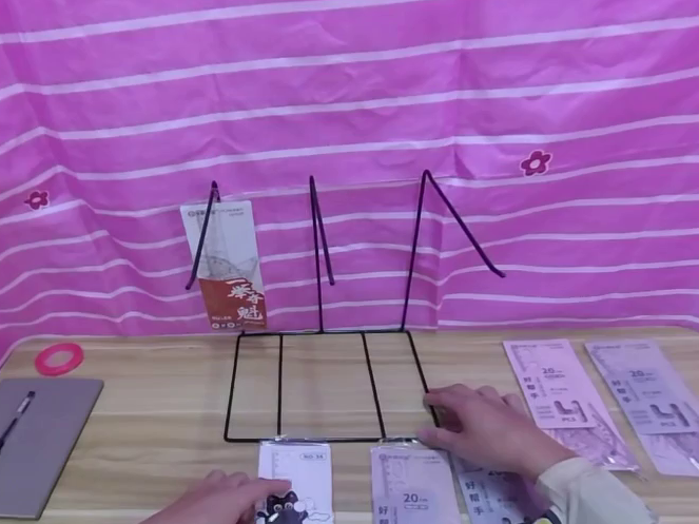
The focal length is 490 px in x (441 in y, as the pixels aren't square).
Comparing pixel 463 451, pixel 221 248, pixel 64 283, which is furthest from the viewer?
pixel 64 283

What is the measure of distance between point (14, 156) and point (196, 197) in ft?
0.684

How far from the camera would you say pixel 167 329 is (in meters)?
0.698

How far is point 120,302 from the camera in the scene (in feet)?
2.191

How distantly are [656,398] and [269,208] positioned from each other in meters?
0.527

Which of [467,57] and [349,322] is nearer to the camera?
[467,57]

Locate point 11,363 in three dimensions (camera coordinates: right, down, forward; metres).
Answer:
(-0.493, 0.162, 0.638)

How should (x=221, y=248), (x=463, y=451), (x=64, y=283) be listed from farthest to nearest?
1. (x=64, y=283)
2. (x=221, y=248)
3. (x=463, y=451)

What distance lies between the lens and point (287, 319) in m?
0.711

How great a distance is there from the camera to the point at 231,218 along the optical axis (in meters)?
0.556

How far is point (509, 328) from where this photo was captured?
752 mm

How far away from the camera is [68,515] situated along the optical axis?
0.450 meters

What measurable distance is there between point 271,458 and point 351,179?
14.40 inches

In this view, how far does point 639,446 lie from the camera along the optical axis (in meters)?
0.587

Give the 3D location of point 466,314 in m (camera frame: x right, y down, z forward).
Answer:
(0.165, 0.086, 0.740)

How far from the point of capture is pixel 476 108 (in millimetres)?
569

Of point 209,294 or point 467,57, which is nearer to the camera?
point 467,57

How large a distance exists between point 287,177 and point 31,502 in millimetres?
486

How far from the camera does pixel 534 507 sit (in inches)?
19.36

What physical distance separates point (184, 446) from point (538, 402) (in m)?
0.431

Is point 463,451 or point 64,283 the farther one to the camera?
point 64,283

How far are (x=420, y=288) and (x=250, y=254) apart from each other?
0.243 meters

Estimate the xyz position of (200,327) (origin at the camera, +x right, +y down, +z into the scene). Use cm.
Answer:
(-21.7, 10.5, 68.9)
